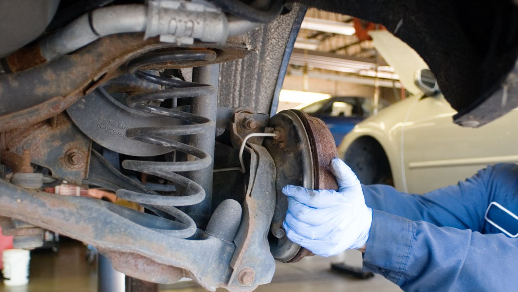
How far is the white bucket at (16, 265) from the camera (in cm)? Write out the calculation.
Endpoints: (16, 248), (16, 286)
Real span ~ 25.3 cm
Span in pixels = 286 - 248 = 38 px
Focal length ~ 430 px
Distance from the camera = focal length * real span / span in pixels = 430 * 25.3 / 38 = 286.3 cm
